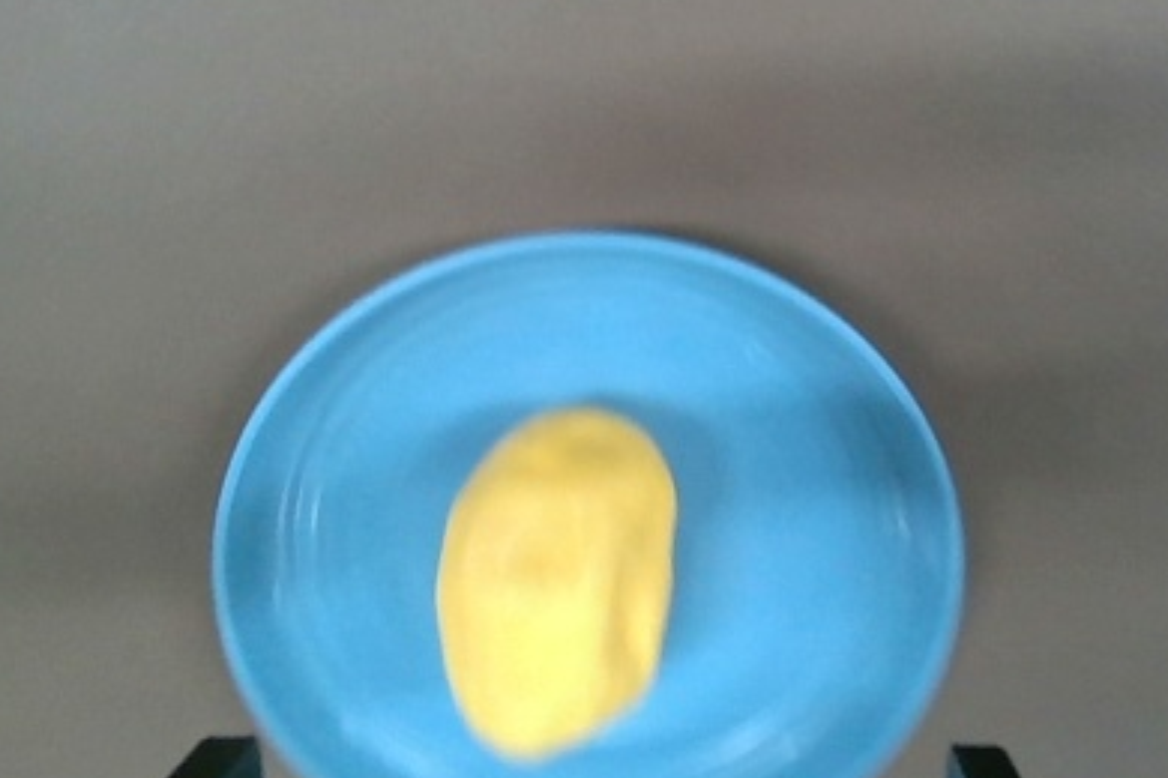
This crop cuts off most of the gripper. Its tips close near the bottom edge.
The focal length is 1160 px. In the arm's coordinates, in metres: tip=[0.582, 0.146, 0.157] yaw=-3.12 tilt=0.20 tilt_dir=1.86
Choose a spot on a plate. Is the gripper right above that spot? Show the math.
Plate: pixel (822, 546)
Spot straight below the gripper: (615, 425)
Gap right in the image ≈ 0.057 m
Gap up in the image ≈ -0.046 m
Image right, in the arm's axes = (cos(yaw), sin(yaw)) = (cos(-3.12), sin(-3.12)) = (-1.000, -0.022)
Image up, in the arm's axes = (-sin(yaw), cos(yaw)) = (0.022, -1.000)
Move = gap right × image right + gap up × image up = 0.057 × (-1.000, -0.022) + (-0.046) × (0.022, -1.000) = (-0.058, 0.045) m
Goal = tip + move = (0.582, 0.146) + (-0.058, 0.045) = (0.524, 0.191) m
Length of the move = √((-0.058)² + 0.045²) = 0.073 m
Lined up (within 0.02 m)? 0.073 ≥ 0.02, so no
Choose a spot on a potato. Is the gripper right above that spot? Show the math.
Potato: pixel (555, 555)
Spot straight below the gripper: (615, 425)
Gap right in the image ≈ -0.016 m
Gap up in the image ≈ -0.025 m
Image right, in the arm's axes = (cos(yaw), sin(yaw)) = (cos(-3.12), sin(-3.12)) = (-1.000, -0.022)
Image up, in the arm's axes = (-sin(yaw), cos(yaw)) = (0.022, -1.000)
Move = gap right × image right + gap up × image up = -0.016 × (-1.000, -0.022) + (-0.025) × (0.022, -1.000) = (0.015, 0.025) m
Goal = tip + move = (0.582, 0.146) + (0.015, 0.025) = (0.597, 0.171) m
Length of the move = √(0.015² + 0.025²) = 0.029 m
Lined up (within 0.02 m)? 0.029 ≥ 0.02, so no
